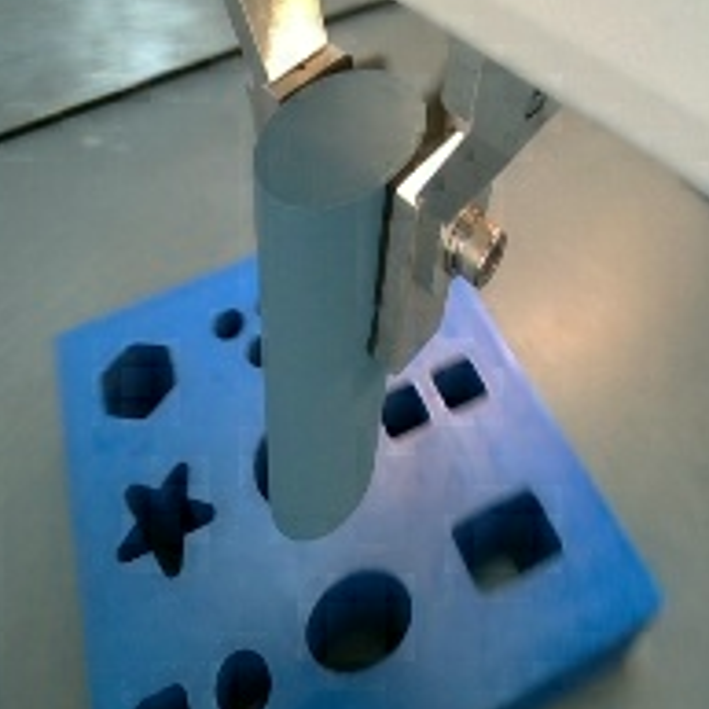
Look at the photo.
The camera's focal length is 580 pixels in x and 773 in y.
Need to know if the spot at pixel (530, 424) is further from the camera than the spot at pixel (258, 641).
1) Yes
2) No
Answer:
1
The star at (163, 519) closer than 0.2 m to the lens?
1) Yes
2) No
Answer:
2
Under 0.5 m from the camera, the spot at pixel (236, 637)?
1) No
2) Yes
Answer:
2
Depth of the spot at pixel (633, 167) from the viewer?
1) 0.302 m
2) 1.177 m
3) 0.748 m
4) 0.476 m
Answer:
4
So how much further back is the spot at pixel (549, 130) than the spot at pixel (442, 332), then?
1) 0.351 m
2) 0.099 m
3) 0.053 m
4) 0.187 m
Answer:
4
Tell me the distance from the camera to the spot at pixel (196, 670).
1) 0.058 m
2) 0.438 m
3) 0.114 m
4) 0.223 m
Answer:
4
What's the as-the-crow-flies distance from the spot at pixel (258, 641) to the star at (163, 519)?
1) 0.078 m
2) 0.132 m
Answer:
1
So how far is the spot at pixel (236, 637) from the spot at pixel (196, 670)?
Answer:
0.019 m
